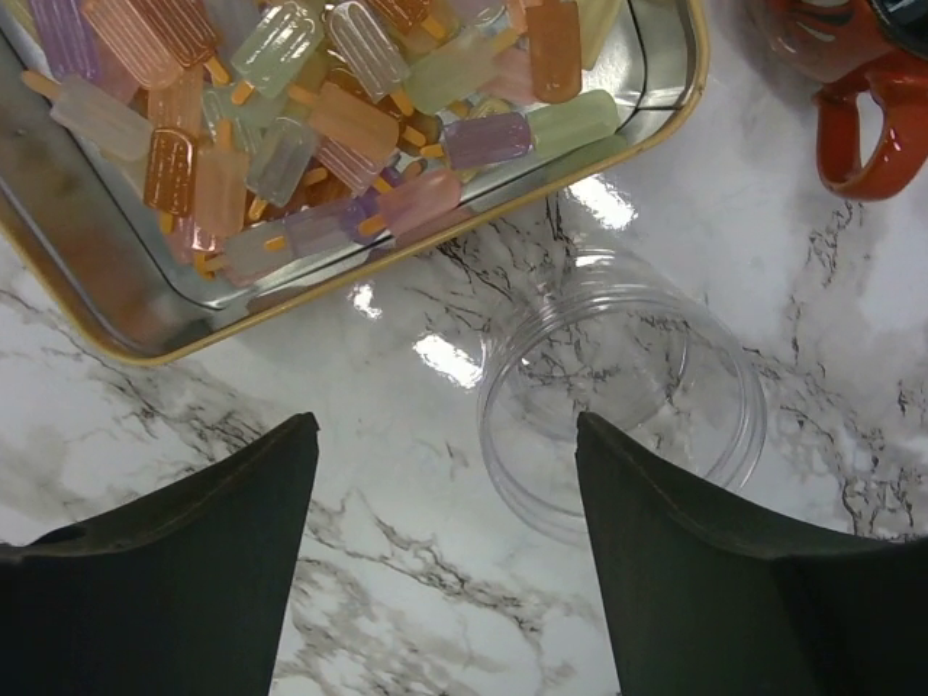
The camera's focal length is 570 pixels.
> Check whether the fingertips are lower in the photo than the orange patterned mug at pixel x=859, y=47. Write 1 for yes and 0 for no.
1
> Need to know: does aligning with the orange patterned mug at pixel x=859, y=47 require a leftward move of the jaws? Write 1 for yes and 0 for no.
0
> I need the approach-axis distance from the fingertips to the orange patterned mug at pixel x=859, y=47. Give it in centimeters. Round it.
6 cm
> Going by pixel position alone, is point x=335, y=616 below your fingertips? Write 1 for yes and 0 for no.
1
